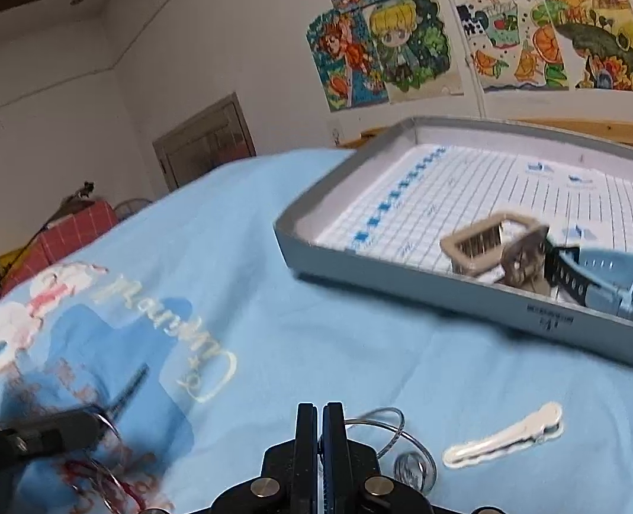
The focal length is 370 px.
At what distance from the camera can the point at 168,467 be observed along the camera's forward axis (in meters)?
0.157

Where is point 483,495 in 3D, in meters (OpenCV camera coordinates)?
(0.066, 0.089, 0.108)

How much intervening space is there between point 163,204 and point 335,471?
19.30 inches

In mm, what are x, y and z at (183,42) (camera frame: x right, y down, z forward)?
(-654, -1129, 1552)

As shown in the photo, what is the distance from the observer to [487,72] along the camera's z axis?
0.867 metres

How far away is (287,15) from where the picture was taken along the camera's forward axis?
1165 mm

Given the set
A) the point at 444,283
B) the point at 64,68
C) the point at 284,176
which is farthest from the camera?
the point at 64,68

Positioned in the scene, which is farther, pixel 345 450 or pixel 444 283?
pixel 444 283

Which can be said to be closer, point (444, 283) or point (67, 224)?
point (444, 283)

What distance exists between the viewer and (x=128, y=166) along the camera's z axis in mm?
2206

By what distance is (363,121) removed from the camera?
120.7cm

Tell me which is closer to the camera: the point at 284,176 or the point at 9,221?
the point at 284,176

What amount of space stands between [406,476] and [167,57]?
2.140 meters

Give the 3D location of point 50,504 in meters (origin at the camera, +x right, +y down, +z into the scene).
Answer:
(-0.148, 0.126, 0.124)

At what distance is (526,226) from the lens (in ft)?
0.616

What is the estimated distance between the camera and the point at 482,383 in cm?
15.6

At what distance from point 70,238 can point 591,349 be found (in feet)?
7.217

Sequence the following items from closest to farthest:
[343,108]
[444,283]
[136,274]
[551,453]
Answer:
[551,453], [444,283], [136,274], [343,108]

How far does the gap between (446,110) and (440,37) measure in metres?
0.235

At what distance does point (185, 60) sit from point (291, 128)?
787mm

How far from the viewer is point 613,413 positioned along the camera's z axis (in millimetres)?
111

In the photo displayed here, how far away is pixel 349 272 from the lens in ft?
0.722

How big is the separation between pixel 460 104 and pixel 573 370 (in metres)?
1.023
